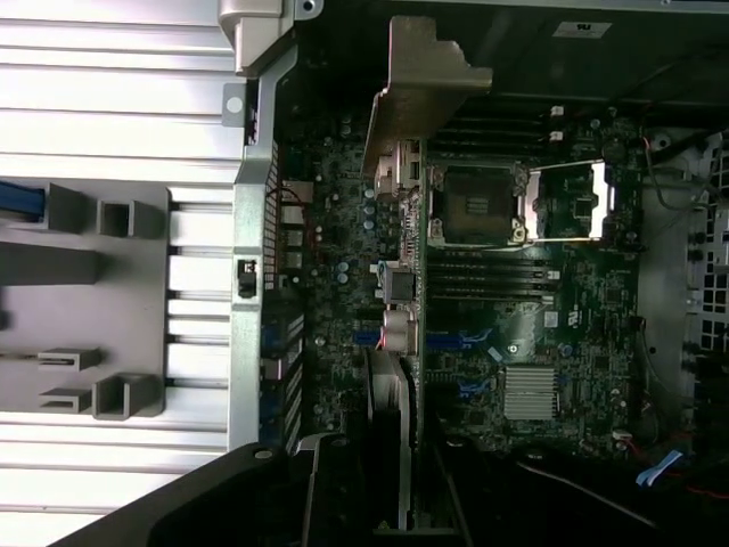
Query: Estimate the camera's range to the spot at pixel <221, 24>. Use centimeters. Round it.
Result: 24 cm
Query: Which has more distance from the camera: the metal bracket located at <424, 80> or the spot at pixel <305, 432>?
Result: the spot at pixel <305, 432>
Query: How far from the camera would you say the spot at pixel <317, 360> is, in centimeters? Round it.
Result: 38 cm
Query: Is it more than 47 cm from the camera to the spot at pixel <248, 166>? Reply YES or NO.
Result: NO
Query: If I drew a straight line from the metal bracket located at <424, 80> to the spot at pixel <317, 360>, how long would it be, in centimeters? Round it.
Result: 31 cm
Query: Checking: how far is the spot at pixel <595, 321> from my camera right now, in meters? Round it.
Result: 0.38 m
